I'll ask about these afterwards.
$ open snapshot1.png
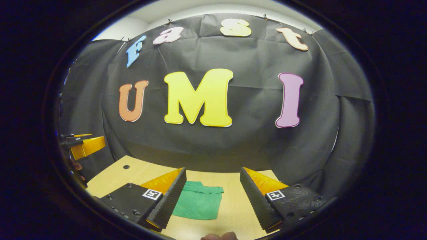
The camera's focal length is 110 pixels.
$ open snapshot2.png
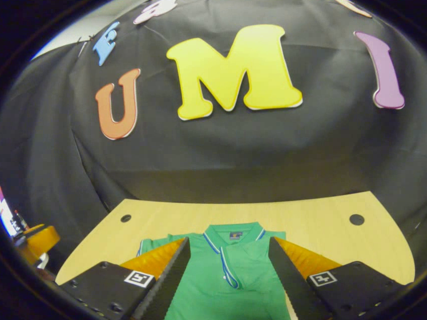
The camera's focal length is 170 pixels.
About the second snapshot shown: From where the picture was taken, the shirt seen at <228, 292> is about 22.8 centimeters away.
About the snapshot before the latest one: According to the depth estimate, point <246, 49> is 42.7 centimeters from the camera.
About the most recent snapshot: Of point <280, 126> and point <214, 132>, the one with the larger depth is point <214, 132>.
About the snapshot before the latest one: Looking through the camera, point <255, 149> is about 51.4 centimeters away.
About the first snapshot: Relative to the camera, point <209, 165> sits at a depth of 57.5 centimeters.
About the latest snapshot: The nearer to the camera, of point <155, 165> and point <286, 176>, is point <286, 176>.
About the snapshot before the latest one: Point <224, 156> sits 53.6 centimeters from the camera.
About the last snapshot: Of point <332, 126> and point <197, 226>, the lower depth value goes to point <332, 126>.
